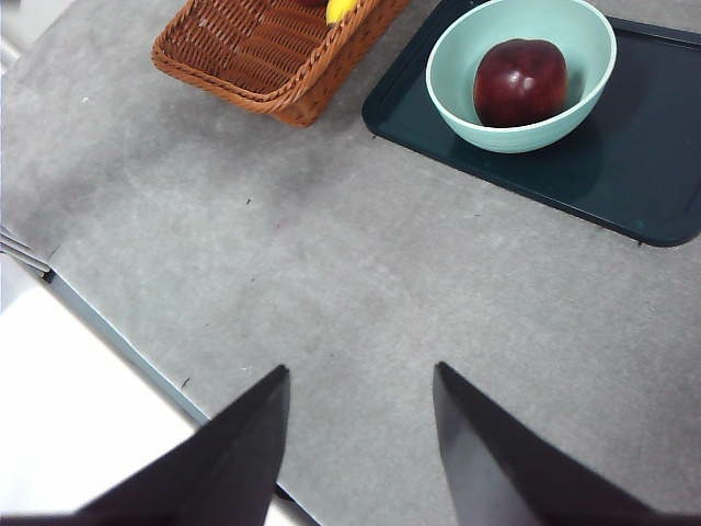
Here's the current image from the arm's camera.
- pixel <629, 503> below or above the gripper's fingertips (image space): below
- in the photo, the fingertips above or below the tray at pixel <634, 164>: below
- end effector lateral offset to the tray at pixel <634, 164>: right: 18 cm
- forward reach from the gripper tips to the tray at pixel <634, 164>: 23 cm
